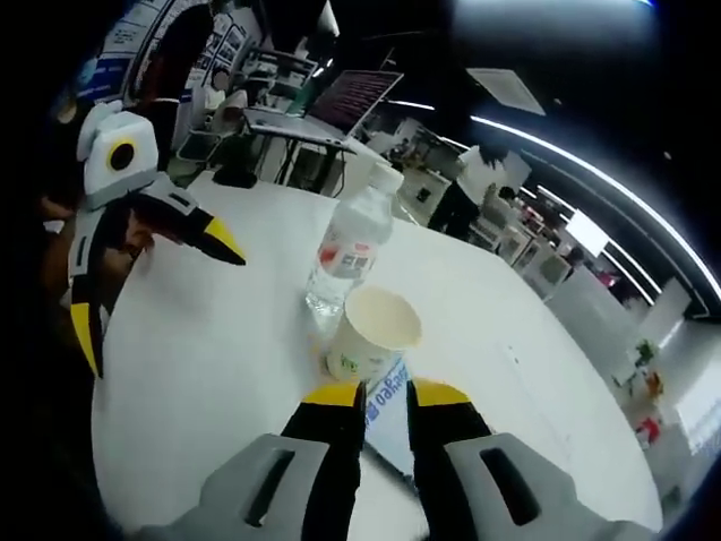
The segment joining the laptop located at (350, 101) and the bottle located at (350, 254) has a length of 56.5 centimeters.
Between the laptop located at (350, 101) and the bottle located at (350, 254), the one lying at greater depth is the laptop.
The cup located at (372, 333) is at a depth of 17.3 centimeters.
